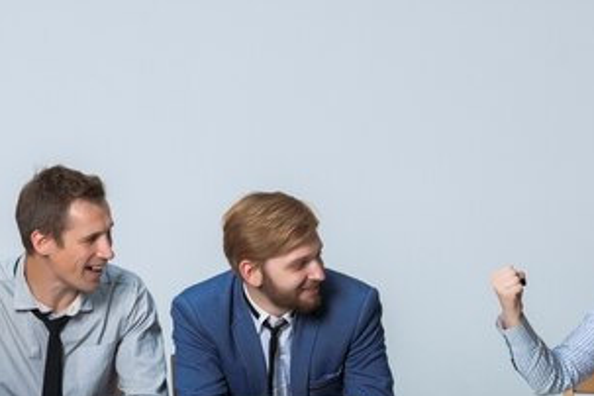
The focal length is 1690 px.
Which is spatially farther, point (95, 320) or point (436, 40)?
point (436, 40)

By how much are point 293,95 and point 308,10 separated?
0.83ft

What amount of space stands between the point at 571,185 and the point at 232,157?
3.36ft

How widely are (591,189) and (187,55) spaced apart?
4.19 ft

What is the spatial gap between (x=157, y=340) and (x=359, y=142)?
5.25ft

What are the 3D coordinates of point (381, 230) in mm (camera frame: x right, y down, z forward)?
(252, 97, 5090)

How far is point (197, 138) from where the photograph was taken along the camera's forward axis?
5.00m

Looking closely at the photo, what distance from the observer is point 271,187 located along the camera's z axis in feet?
16.6

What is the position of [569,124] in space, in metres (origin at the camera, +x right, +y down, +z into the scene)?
(0.82, -0.22, 5.10)

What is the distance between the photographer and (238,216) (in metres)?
3.40

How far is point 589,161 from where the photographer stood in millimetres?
5121

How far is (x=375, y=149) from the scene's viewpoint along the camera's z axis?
16.6 ft

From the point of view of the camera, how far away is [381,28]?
502 cm

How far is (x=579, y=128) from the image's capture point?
5.11m

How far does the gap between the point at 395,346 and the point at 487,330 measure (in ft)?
0.93

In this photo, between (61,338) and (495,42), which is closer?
(61,338)

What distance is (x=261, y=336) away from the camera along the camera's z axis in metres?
3.46

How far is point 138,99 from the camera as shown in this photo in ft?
16.3

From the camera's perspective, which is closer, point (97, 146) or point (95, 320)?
point (95, 320)

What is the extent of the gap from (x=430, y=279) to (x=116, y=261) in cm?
94

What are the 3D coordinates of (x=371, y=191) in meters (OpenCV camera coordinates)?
(0.22, -0.02, 5.07)
